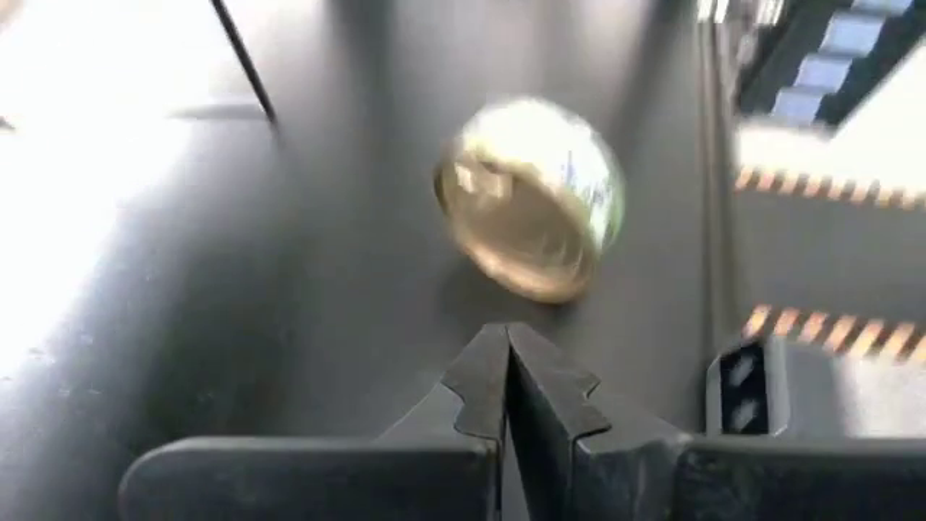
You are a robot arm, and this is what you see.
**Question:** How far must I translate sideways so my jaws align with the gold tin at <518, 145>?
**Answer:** 0.010 m right

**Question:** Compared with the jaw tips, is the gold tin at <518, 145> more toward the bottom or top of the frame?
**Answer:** top

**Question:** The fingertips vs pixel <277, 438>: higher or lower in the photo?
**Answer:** higher

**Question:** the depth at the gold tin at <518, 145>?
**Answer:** 0.178 m

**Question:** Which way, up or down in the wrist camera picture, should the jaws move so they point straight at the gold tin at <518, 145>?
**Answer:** up

